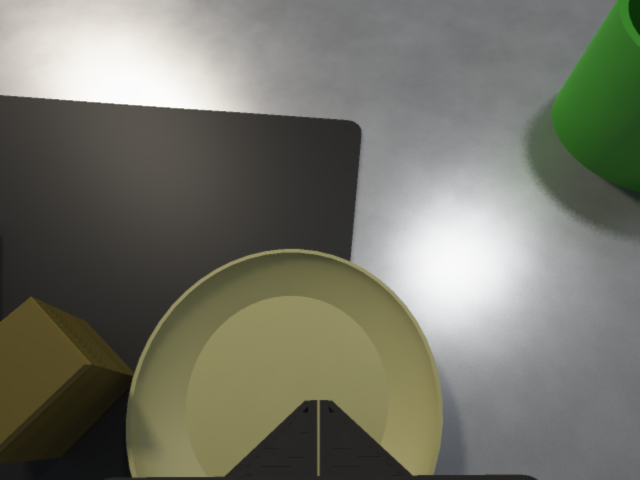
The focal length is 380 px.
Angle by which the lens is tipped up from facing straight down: 27°
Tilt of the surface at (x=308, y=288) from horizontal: 25°
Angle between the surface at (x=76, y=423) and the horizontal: 90°
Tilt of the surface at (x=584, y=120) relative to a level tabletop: 88°
